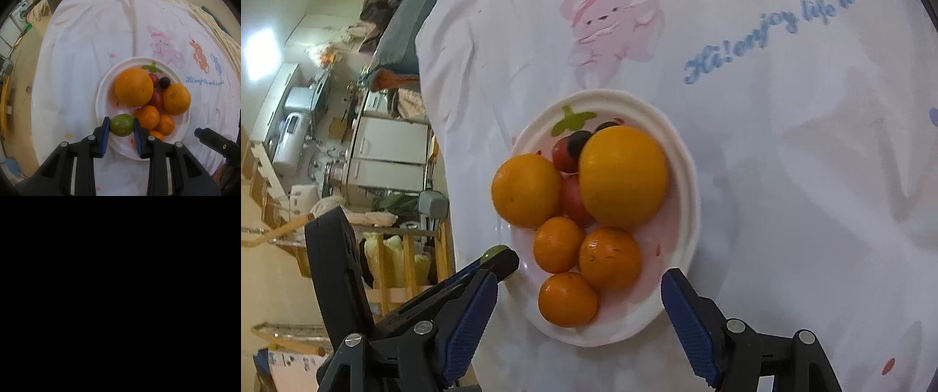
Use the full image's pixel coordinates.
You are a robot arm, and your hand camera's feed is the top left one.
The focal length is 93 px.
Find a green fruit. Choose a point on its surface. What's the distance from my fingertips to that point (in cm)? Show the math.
Where the fingertips would meet: at (120, 121), depth: about 13.1 cm
Green fruit: at (121, 127), depth: about 10.6 cm
Ahead = object depth - fingertip depth = 10.6 - 13.1 = -2.5 cm
Right of the fingertips: about 0.1 cm
Down from the fingertips: about 0.1 cm
Total distance = sqrt(ahead^2 + right^2 + down^2) = sqrt((-2.5)^2 + 0.1^2 + 0.1^2) = 2.5 cm
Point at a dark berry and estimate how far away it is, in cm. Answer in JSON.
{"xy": [165, 82], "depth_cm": 16.0}
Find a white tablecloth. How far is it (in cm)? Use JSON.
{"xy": [84, 60], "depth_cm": 16.0}
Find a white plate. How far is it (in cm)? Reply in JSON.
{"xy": [104, 84], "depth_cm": 14.8}
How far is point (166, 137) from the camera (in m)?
0.162
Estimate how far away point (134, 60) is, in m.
0.168
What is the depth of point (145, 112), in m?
0.141
